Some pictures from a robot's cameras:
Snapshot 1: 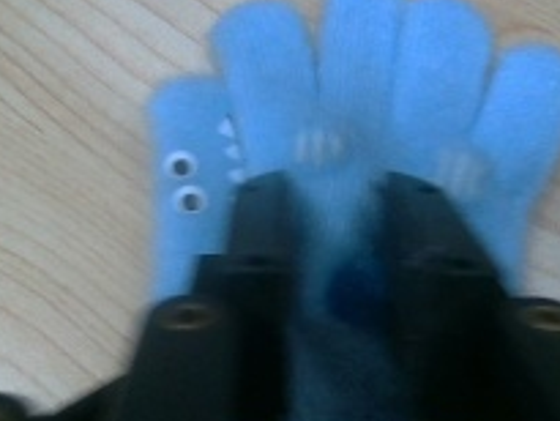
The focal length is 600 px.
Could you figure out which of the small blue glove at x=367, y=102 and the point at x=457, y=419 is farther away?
the small blue glove at x=367, y=102

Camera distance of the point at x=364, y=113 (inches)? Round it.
approx. 4 inches

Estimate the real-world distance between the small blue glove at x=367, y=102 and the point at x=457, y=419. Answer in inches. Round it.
approx. 2 inches

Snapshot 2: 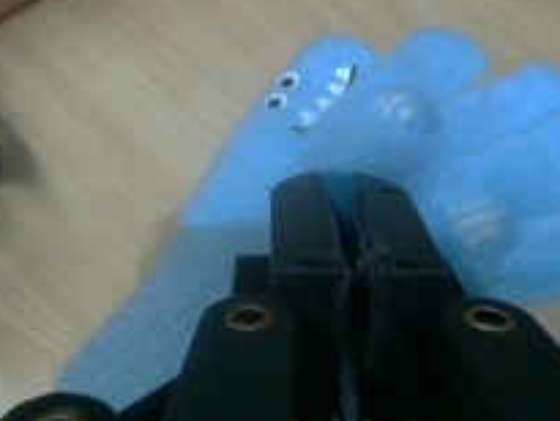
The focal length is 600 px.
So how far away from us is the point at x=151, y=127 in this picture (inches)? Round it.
approx. 10 inches

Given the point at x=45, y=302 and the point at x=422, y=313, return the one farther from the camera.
the point at x=45, y=302

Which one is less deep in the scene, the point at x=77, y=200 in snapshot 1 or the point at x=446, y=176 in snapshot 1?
the point at x=446, y=176 in snapshot 1

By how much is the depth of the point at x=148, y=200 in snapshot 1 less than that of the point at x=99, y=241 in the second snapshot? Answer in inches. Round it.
4 inches

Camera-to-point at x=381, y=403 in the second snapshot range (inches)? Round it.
approx. 3 inches

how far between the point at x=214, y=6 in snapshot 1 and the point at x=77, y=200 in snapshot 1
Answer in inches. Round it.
approx. 2 inches

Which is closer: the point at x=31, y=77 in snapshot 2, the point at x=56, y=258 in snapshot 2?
the point at x=56, y=258 in snapshot 2

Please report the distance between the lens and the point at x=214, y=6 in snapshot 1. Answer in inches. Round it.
approx. 5 inches

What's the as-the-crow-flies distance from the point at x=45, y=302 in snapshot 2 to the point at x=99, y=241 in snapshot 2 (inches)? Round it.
approx. 1 inch

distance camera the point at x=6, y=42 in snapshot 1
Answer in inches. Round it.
approx. 5 inches

